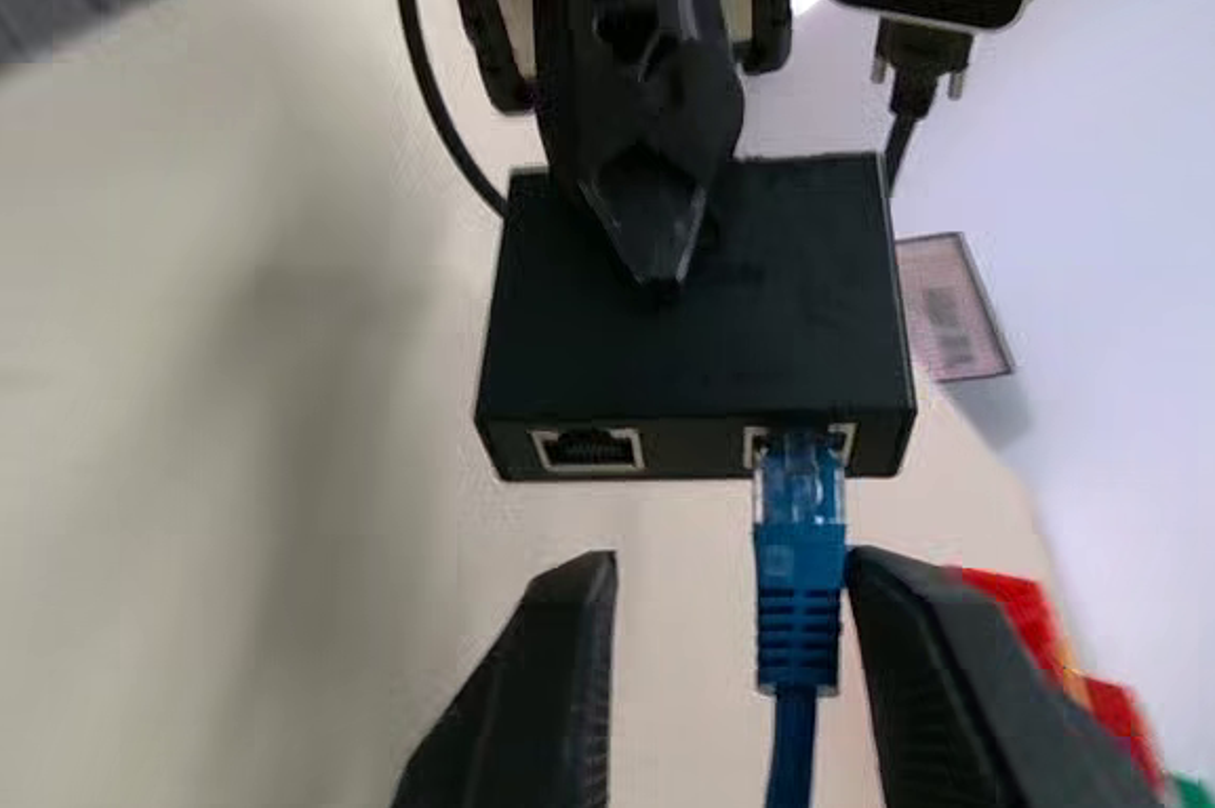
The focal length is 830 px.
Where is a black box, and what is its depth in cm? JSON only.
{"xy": [609, 384], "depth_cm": 11.4}
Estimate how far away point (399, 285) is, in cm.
28.4
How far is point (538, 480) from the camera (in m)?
0.126
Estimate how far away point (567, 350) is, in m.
0.117
